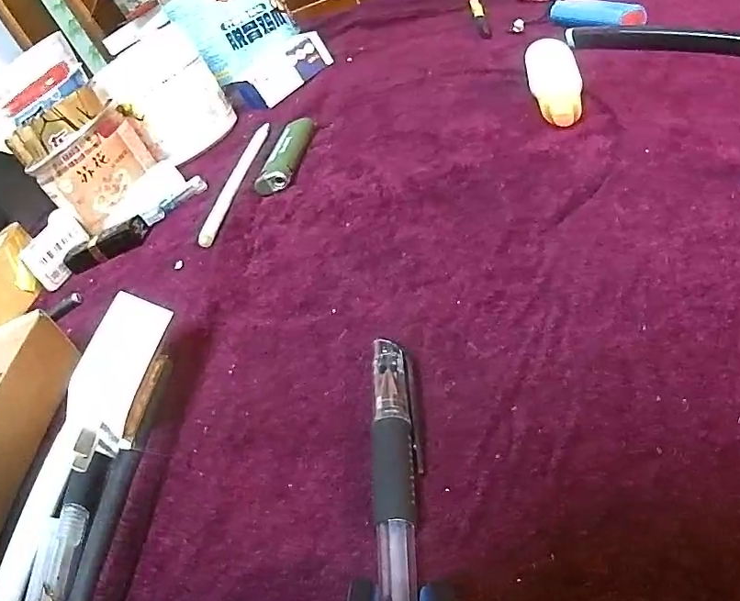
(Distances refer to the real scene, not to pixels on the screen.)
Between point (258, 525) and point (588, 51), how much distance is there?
0.333m

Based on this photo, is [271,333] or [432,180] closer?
[271,333]

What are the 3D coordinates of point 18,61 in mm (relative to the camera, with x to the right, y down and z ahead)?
(-317, -247, 419)

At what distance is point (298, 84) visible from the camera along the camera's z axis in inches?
18.06

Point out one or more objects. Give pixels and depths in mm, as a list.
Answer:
- green lighter (284,157): 318 mm
- black grip (394,460): 137 mm
- blue cylinder (596,12): 342 mm

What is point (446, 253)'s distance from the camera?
20.9 centimetres

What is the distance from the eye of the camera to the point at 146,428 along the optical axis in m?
0.194

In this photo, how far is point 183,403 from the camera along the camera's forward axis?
0.206 m

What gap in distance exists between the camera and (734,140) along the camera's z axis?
20.4 centimetres

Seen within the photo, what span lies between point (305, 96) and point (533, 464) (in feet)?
1.244

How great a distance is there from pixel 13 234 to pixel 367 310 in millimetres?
339

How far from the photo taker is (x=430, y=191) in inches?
9.74

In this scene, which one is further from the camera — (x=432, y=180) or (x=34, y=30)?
(x=34, y=30)

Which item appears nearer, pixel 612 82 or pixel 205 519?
pixel 205 519

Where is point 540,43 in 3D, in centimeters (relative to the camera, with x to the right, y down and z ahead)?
(8.9, -14.7, 28.0)

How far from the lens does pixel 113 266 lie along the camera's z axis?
34.5 cm

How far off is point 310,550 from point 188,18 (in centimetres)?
45.9

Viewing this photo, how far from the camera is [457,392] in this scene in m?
0.158
